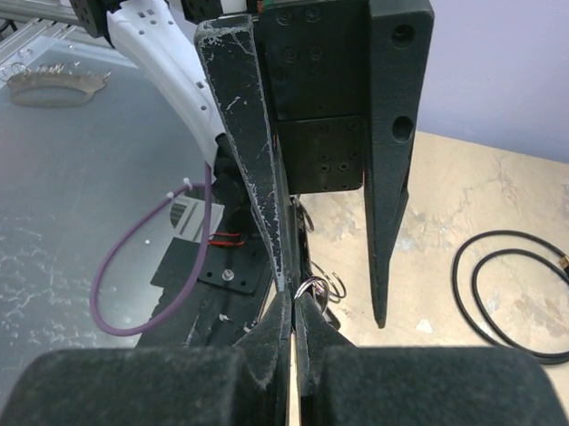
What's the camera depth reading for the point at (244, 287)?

It's roughly 44.3 centimetres from the lens.

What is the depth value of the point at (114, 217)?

It's roughly 49.9 centimetres from the lens.

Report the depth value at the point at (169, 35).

I'd say 41.3 centimetres.

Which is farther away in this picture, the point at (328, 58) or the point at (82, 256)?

The point at (82, 256) is further away.

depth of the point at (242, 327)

Roughly 42.3 centimetres from the viewpoint.

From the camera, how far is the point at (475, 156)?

Close to 60.8 centimetres.

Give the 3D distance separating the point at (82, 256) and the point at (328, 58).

Around 41.4 centimetres, point to point.

